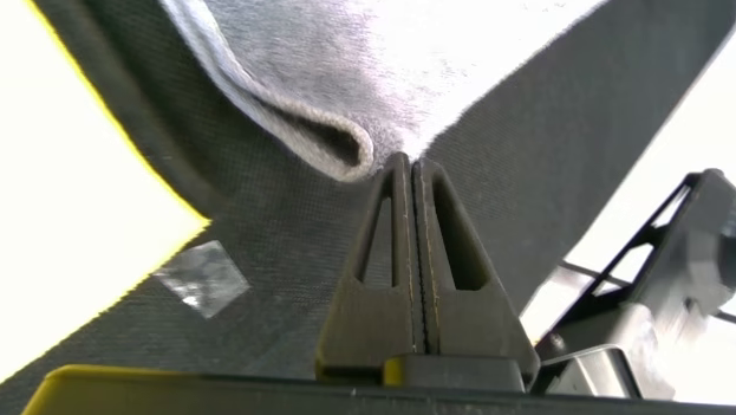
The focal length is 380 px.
Which has more distance from the camera: the spot at (136, 173) or the spot at (488, 221)?
Between the spot at (488, 221) and the spot at (136, 173), the greater distance from the camera belongs to the spot at (488, 221).
ok so the spot at (507, 77) and the spot at (489, 368), which one is further away from the camera in this shot
Of the spot at (507, 77) and the spot at (489, 368), the one sitting further away is the spot at (507, 77).
Straight-line distance, the spot at (136, 173) to the spot at (489, 368) (meters)?
A string stretched from the spot at (136, 173) to the spot at (489, 368) would measure 0.096 m.
Depth of the spot at (682, 144) from the viewer (meters)?
The scene depth at the spot at (682, 144) is 0.398 m.
